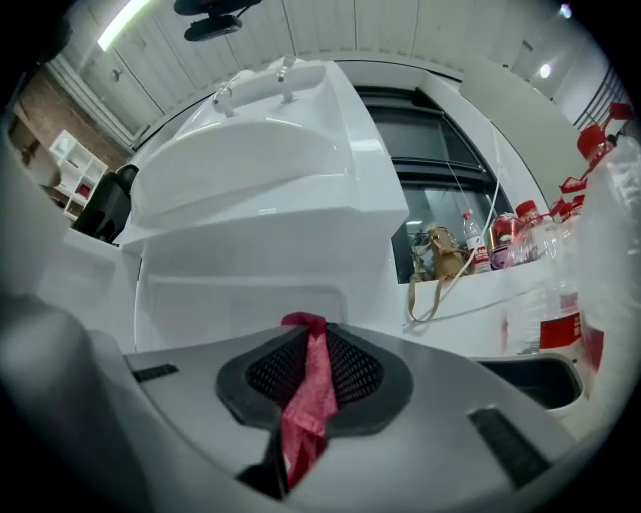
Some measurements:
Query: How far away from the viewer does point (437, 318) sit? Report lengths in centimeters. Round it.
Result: 28 cm
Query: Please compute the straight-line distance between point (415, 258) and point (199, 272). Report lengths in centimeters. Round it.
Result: 59 cm
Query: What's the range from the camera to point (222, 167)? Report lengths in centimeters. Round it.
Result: 8 cm
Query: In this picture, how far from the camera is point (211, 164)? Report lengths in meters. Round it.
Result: 0.07 m
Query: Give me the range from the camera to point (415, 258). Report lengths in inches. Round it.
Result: 19 in
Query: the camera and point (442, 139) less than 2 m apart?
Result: yes
